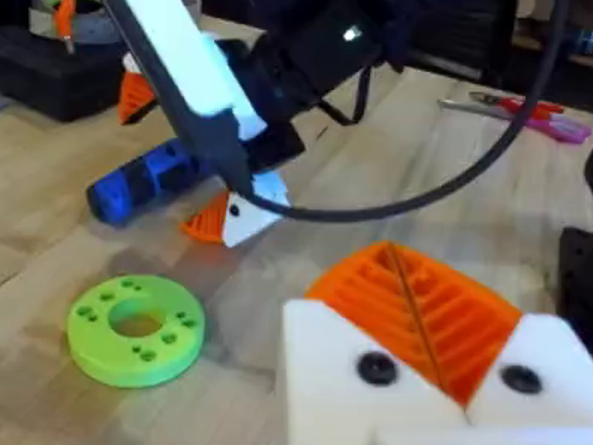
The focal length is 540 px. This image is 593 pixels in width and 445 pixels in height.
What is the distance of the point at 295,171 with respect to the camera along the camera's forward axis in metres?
0.587

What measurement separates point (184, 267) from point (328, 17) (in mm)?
219

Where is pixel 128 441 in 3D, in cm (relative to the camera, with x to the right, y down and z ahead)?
(-9.6, 12.4, 30.2)

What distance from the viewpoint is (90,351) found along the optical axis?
1.068 feet

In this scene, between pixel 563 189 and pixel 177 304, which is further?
pixel 563 189

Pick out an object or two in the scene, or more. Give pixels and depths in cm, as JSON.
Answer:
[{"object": "screwdriver", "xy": [143, 183], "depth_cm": 46.8}]

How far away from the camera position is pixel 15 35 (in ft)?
2.064

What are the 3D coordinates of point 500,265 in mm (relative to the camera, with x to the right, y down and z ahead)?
(182, 39, 502)

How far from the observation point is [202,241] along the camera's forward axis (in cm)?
46.2

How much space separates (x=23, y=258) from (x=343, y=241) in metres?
0.269

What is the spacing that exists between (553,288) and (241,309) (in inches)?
10.82

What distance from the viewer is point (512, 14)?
1.655m

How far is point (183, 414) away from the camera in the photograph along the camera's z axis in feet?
1.058

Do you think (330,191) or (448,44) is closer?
(330,191)

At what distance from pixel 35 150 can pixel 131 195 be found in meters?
0.160

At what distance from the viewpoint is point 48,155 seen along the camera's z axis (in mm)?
541

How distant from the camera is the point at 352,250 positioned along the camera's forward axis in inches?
19.10

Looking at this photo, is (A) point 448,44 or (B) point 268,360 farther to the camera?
(A) point 448,44
